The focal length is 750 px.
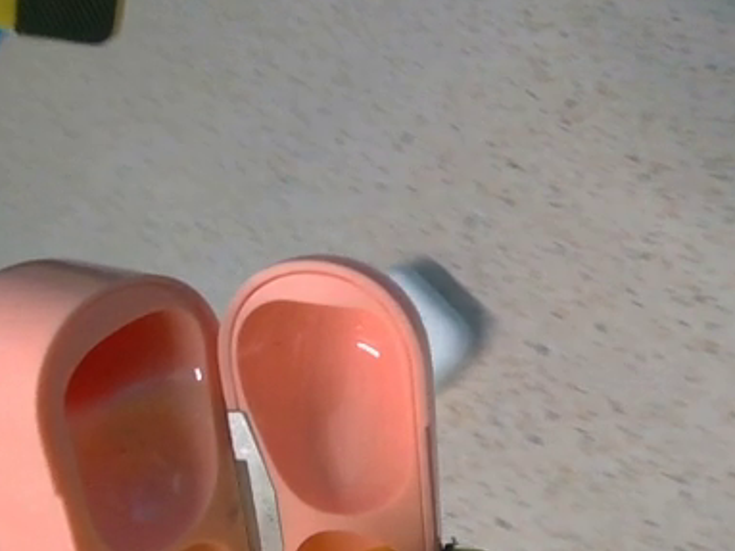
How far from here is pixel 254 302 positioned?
8.0cm

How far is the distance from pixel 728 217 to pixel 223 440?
26.7 cm

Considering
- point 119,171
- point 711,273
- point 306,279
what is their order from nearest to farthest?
point 306,279 → point 711,273 → point 119,171

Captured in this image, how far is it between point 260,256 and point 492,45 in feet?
0.539

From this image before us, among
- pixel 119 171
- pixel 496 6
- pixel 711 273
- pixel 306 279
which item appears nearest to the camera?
pixel 306 279

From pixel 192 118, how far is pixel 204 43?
55mm

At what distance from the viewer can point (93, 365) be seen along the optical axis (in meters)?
0.080

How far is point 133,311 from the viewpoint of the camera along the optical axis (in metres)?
0.079

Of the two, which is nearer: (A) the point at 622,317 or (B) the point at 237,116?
(A) the point at 622,317

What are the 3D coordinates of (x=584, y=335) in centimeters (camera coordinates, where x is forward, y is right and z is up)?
(31.0, 9.1, -2.5)

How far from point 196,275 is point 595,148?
22.8 centimetres

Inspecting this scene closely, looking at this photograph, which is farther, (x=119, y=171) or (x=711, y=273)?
(x=119, y=171)

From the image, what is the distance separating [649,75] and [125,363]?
12.23 inches

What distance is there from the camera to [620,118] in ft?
1.096

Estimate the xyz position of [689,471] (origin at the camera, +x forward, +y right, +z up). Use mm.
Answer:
(271, 122, -74)

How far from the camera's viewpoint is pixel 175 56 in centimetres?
50.7

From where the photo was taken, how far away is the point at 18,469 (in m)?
0.079

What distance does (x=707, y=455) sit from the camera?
0.887ft

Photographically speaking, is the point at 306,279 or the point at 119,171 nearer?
the point at 306,279

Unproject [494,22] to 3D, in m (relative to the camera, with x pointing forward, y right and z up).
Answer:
(0.387, 0.065, 0.130)

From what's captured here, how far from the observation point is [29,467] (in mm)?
77

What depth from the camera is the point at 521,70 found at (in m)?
0.369
